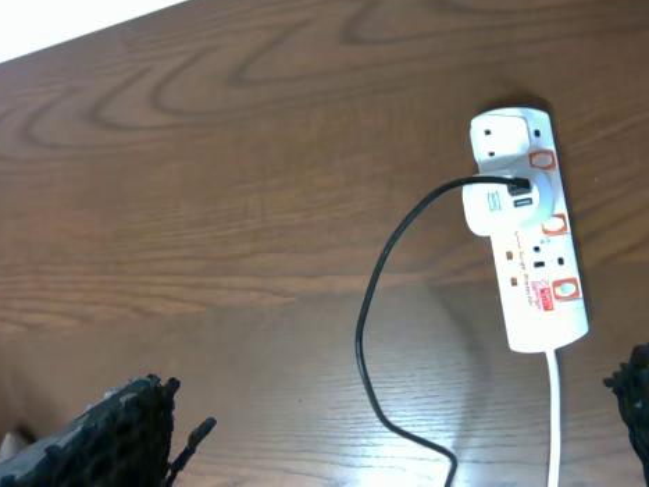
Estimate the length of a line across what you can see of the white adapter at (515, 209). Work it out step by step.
True span: about 20.6 cm
Endpoints: (497, 111), (543, 351)
Apparent span = sqrt((543 - 497)^2 + (351 - 111)^2) = 244 px
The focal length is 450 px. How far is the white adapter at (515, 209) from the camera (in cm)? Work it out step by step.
Depth = focal length * true span / apparent span = 450 * 20.6 / 244 = 38.0 cm
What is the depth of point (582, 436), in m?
0.38
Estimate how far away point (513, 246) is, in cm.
38.1
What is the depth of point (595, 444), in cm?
38.1
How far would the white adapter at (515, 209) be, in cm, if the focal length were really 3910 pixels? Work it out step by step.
Depth = focal length * true span / apparent span = 3910 * 20.6 / 244 = 330.1 cm
